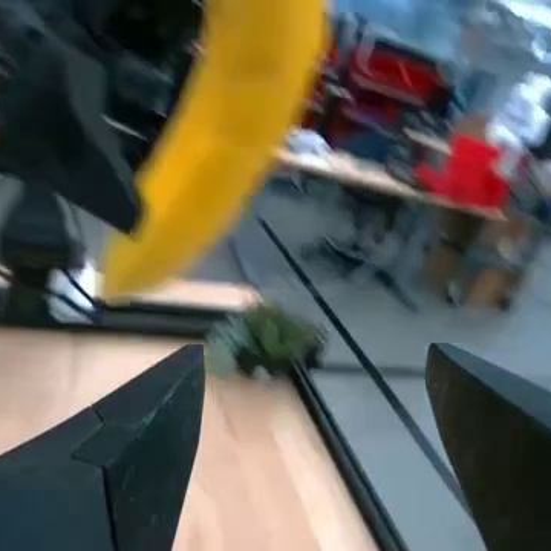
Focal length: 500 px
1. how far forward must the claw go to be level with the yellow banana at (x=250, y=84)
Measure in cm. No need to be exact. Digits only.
7
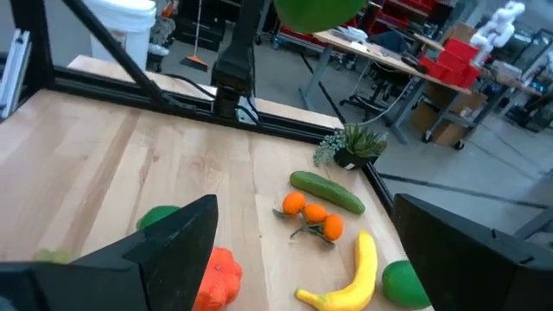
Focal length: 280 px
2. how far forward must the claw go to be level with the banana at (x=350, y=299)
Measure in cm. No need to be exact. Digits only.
19
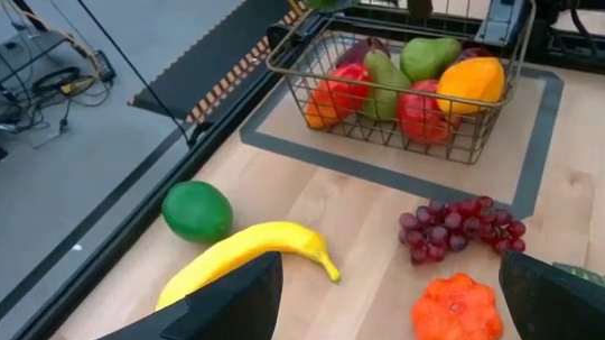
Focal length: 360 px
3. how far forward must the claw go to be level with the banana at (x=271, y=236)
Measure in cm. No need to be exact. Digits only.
26
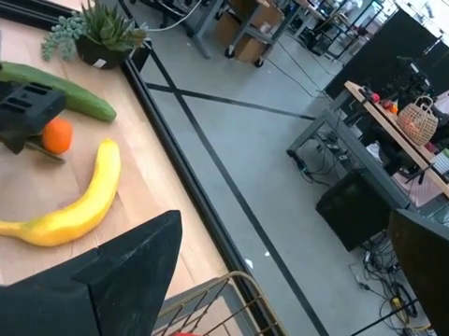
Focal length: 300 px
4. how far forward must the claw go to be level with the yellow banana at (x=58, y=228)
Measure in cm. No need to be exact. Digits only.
17
